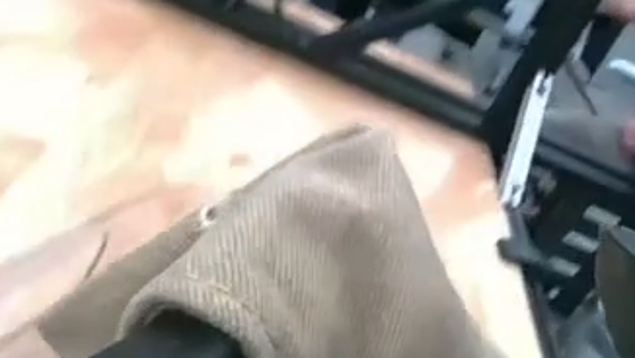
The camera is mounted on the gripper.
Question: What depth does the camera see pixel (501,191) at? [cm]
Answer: 63.8

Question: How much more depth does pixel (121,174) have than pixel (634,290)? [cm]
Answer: 35.5

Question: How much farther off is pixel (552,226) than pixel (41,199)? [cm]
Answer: 36.7

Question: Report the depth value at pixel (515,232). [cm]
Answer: 58.9

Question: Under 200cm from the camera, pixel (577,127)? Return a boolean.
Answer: true

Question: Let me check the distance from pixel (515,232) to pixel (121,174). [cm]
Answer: 35.5

